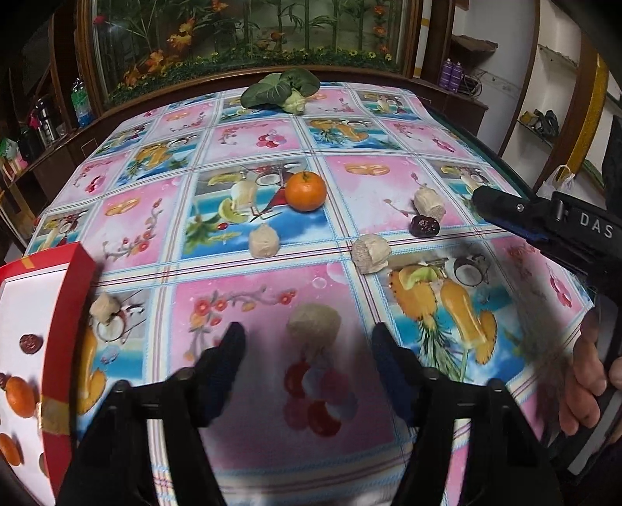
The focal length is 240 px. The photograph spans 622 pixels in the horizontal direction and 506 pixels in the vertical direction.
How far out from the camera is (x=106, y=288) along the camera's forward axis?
0.15m

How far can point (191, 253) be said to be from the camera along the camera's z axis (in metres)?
0.17

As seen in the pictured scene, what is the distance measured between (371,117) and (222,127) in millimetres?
267

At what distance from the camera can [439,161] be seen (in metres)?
0.28

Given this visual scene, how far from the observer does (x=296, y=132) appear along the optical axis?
12.12 inches

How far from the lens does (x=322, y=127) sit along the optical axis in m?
0.33

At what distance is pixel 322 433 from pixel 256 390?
0.142 feet

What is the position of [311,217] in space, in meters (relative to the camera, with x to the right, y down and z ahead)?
(0.002, -0.039, 0.201)

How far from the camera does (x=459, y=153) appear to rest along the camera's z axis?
1.049 ft

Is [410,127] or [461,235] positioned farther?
[410,127]

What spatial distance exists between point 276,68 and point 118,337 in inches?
49.99

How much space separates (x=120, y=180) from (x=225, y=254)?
24.3cm

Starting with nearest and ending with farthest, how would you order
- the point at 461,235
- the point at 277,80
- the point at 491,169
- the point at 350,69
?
1. the point at 461,235
2. the point at 491,169
3. the point at 277,80
4. the point at 350,69

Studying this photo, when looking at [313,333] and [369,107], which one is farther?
[369,107]

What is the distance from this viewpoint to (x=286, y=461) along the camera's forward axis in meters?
0.09

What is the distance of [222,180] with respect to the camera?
233 mm

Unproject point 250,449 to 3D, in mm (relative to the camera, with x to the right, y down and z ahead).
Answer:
(-31, 98, 96)
